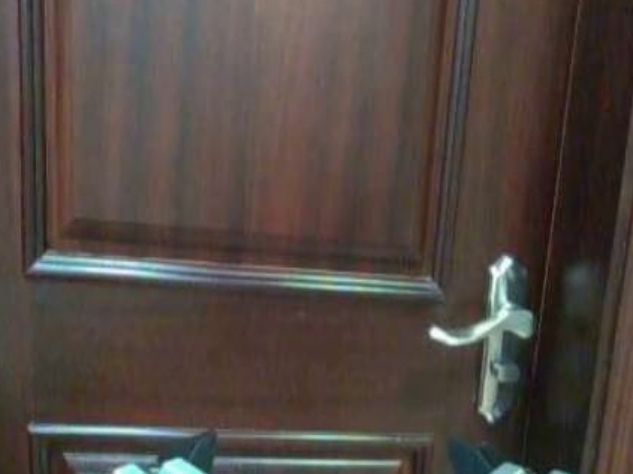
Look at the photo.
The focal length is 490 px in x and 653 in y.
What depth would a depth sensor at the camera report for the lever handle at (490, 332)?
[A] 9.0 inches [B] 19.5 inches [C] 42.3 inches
B
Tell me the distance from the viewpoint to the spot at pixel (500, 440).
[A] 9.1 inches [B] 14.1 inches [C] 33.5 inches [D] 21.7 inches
D
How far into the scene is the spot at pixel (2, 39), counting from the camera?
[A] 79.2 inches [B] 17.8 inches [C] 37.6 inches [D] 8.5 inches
B
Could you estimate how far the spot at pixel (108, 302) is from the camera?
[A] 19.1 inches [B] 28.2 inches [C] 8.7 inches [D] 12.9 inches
A
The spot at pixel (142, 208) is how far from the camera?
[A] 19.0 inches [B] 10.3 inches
A
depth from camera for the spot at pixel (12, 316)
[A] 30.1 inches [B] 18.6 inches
B
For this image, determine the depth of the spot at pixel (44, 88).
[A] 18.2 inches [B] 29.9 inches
A
